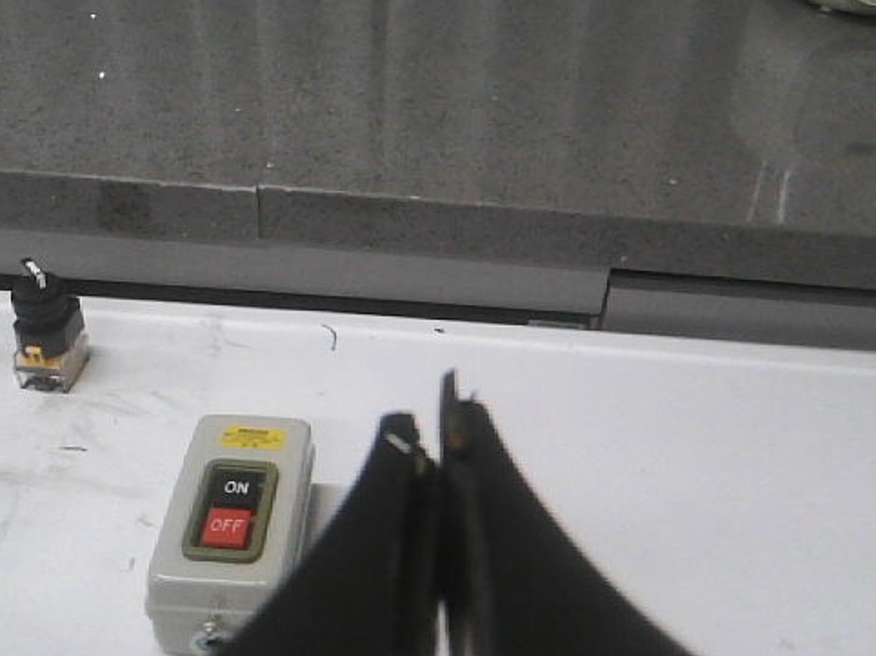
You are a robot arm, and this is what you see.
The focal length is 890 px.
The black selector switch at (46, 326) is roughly 3.8 cm across.
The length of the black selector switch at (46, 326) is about 6.9 cm.
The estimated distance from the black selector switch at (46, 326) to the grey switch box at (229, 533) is 18.7 cm.
